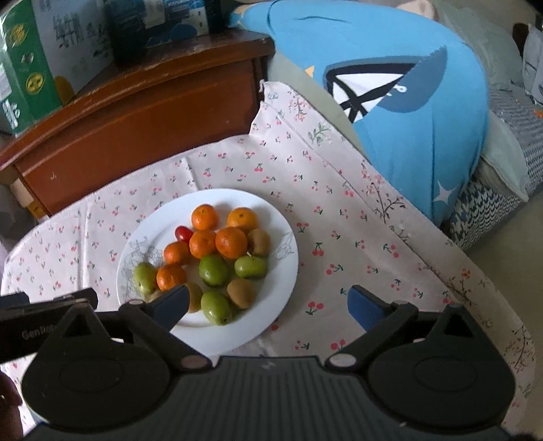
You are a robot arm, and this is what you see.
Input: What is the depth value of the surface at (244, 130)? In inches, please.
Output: 16.1
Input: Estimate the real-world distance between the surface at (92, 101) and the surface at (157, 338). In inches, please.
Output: 13.4
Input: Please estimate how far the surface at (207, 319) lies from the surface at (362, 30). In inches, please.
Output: 11.5
